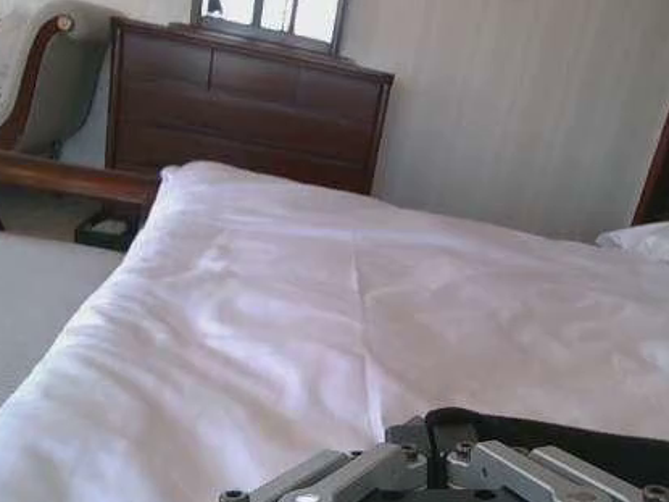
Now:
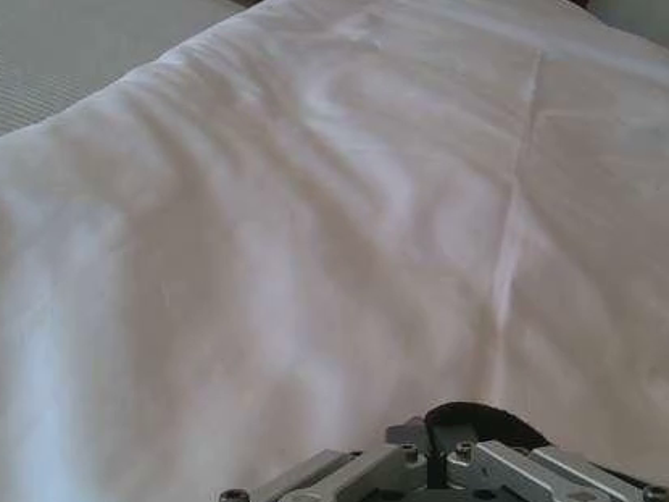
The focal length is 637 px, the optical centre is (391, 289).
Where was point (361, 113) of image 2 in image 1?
[245, 327]
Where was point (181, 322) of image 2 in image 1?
[191, 494]
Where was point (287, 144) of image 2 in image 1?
[203, 363]
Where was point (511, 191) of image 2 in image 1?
[364, 358]
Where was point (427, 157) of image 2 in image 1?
[302, 348]
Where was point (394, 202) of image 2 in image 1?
[290, 385]
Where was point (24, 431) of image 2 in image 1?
out of view
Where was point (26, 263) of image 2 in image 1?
[79, 484]
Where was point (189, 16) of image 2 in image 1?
[49, 267]
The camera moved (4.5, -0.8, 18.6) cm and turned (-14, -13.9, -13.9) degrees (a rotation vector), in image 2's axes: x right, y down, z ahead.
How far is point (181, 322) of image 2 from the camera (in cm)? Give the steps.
In image 1: (191, 494)
Lens distortion: small
With the camera's turn undone = (191, 494) rotated by (14, 13.9, 13.9) degrees = (334, 296)
Shift in x = 334 − 181 = 153 px
Pixels from centre = 334 − 391 = -57 px
Depth = (focal length × move right − pixels from centre × move ahead) ÷ shift = (637 × 4.5 − (-57) × 18.6) ÷ 153 = (2866.5 − (-1060.2)) ÷ 153 = 3926.7 ÷ 153 = 25.7 cm
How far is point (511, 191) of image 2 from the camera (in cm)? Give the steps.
In image 1: (364, 358)
Lens distortion: small
With the camera's turn undone = (364, 358) rotated by (14, 13.9, 13.9) degrees = (523, 213)
Shift in y = 213 − 191 = 22 px
Pixels from centre = 213 − 289 = -76 px
Depth = (focal length × move down − pixels from centre × move ahead) ÷ shift = (637 × (-0.8) − (-76) × 18.6) ÷ 22 = (-509.6 − (-1413.6)) ÷ 22 = 904 ÷ 22 = 41.1 cm
